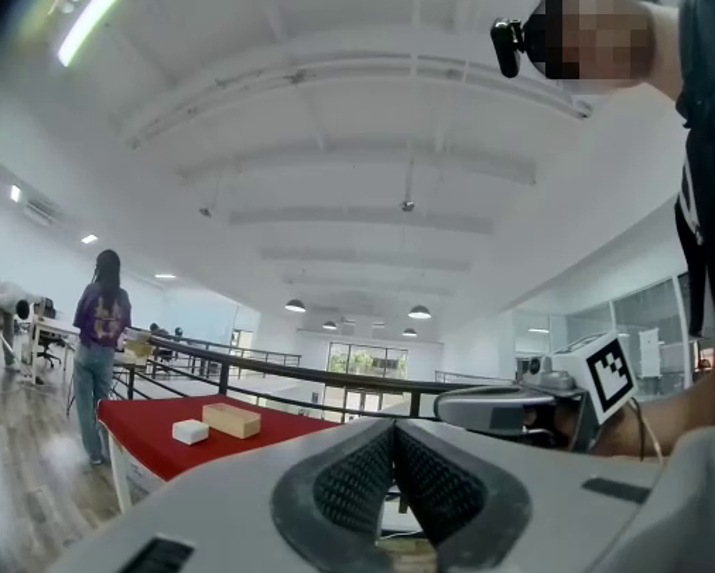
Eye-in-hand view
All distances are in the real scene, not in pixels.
Query: How much is the distance from the spot at pixel (209, 446) to the spot at pixel (324, 245)?
Result: approx. 15.5 feet
Query: please estimate depth for the spot at pixel (341, 239)
Result: approx. 15.4 feet
Query: Assess if the spot at pixel (212, 430) is at a larger distance from the camera than the spot at pixel (209, 446). Write 1 for yes and 0 for no.
Result: 1
Query: Tell me how far it is between the spot at pixel (226, 142) and the spot at pixel (207, 256).
Result: approx. 8.5 feet
